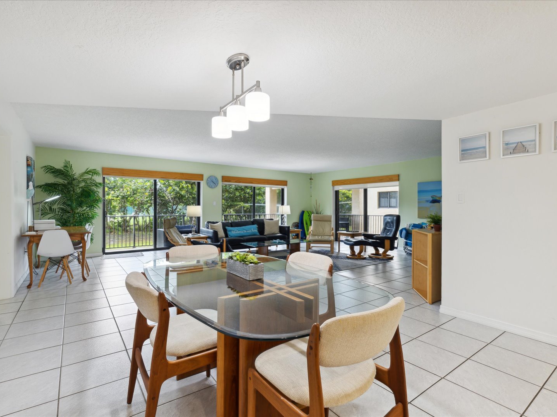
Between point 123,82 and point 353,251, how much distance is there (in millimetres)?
5293

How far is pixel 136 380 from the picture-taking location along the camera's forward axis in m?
1.72

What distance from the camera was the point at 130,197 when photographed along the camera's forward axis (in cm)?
685

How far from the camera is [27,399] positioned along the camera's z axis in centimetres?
165

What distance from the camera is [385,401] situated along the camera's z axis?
5.49 feet

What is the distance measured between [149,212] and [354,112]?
18.8 ft

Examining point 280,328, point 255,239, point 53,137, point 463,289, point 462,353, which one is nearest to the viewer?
point 280,328

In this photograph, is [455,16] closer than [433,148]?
Yes

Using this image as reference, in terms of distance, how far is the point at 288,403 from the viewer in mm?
1041

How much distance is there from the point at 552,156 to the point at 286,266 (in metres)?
2.29

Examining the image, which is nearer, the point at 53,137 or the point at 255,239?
the point at 53,137

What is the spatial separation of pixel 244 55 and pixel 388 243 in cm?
519

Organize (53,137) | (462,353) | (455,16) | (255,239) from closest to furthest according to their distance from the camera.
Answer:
(455,16)
(462,353)
(53,137)
(255,239)

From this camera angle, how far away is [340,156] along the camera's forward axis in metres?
6.70

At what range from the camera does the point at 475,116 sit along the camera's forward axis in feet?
9.25

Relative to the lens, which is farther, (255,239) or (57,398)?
(255,239)

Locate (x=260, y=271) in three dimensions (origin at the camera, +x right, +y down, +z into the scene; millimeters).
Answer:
(-116, 408, 1923)

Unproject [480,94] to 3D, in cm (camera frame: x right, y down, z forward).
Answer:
(163, -92, 241)

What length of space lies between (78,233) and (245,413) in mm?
4287

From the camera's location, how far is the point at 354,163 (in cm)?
765

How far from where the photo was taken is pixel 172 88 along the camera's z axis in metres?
2.27

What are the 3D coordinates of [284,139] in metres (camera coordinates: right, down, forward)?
(0.11, -1.18, 5.14)

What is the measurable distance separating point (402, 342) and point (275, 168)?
6.74 metres
